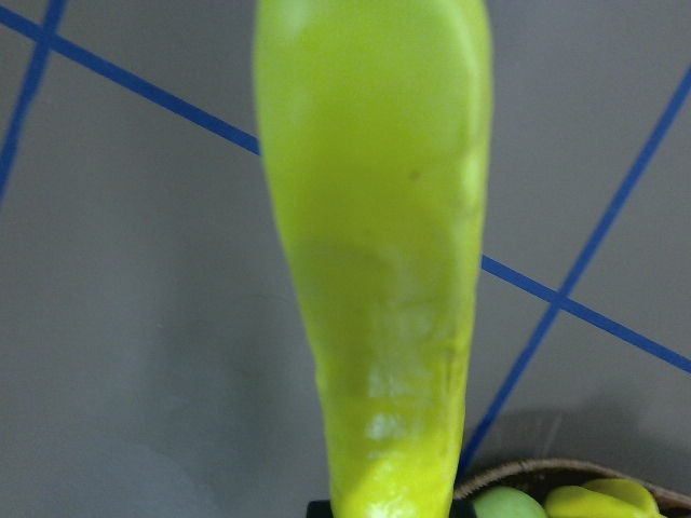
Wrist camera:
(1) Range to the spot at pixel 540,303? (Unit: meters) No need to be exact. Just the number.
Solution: 0.39
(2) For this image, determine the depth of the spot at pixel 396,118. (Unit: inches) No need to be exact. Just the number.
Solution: 7
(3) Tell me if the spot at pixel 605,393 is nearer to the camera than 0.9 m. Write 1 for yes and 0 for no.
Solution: 1
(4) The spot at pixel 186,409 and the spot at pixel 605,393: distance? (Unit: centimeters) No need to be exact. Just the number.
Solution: 35
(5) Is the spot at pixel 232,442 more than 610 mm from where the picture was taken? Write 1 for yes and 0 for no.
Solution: 0
